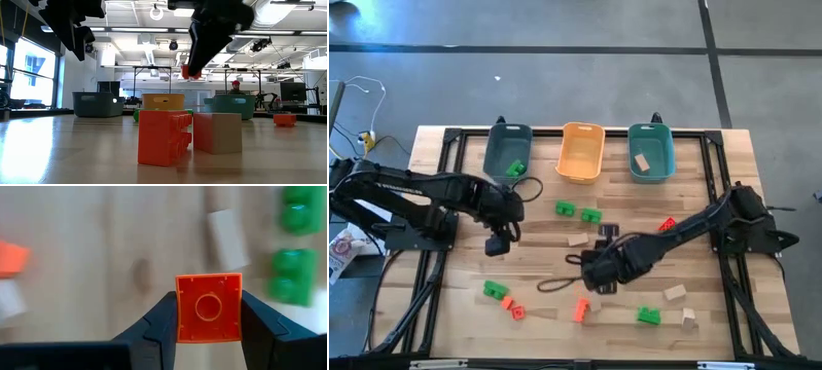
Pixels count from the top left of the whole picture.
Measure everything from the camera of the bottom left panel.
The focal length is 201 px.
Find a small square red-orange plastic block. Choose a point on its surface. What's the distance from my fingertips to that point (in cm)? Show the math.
Where the fingertips would meet: pixel (205, 300), depth ≈ 10.9 cm
Small square red-orange plastic block: pixel (209, 306), depth ≈ 9.2 cm
Forward = object depth - fingertip depth = 9.2 - 10.9 = -1.7 cm
Right of the fingertips ≈ 0.0 cm
Down from the fingertips ≈ 0.0 cm
Distance = √(forward² + right² + down²) = √((-1.7)² + 0.0² + 0.0²) = 1.7 cm
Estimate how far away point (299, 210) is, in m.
0.228
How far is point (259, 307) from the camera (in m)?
0.083
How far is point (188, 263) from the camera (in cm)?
20.6
